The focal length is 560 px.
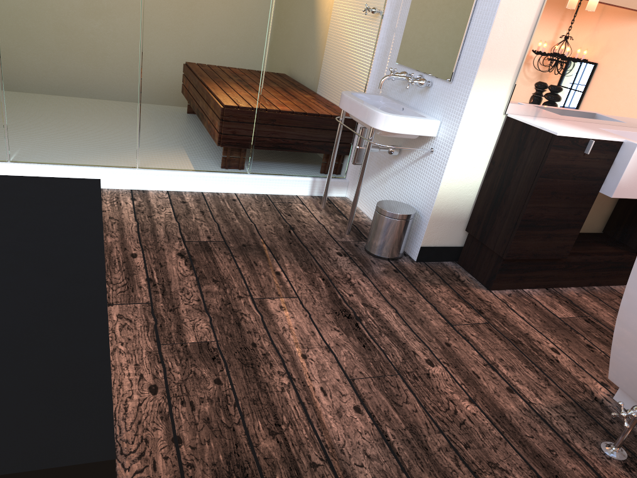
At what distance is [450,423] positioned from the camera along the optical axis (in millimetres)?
1898

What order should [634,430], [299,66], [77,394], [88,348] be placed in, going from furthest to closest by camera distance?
1. [299,66]
2. [634,430]
3. [88,348]
4. [77,394]

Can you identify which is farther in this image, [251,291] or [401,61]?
[401,61]

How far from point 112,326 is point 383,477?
1134 millimetres

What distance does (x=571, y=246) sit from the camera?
290 centimetres

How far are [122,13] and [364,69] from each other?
1.44 meters

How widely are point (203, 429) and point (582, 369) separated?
63.8 inches

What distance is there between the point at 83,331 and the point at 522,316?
2.37 metres

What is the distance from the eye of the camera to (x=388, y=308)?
2.55 metres

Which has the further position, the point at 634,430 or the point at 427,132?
the point at 427,132

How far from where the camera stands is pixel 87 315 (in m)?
0.78

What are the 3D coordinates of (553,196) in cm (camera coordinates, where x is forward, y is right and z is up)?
(267, 112, 20)

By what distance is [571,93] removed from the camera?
9.39 feet

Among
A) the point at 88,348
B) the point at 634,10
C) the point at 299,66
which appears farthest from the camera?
the point at 299,66

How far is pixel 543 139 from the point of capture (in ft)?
8.42

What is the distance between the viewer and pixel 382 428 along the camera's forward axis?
1.82 m

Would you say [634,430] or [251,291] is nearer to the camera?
[634,430]

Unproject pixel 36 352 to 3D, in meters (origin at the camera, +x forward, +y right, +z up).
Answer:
(0.69, -0.35, -0.14)

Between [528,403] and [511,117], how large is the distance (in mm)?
1412

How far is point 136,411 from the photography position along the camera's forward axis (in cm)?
171

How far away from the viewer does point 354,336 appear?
229 centimetres

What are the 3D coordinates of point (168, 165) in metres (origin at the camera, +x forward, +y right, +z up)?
(3.43, -0.92, 0.45)

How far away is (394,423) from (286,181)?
2.16m
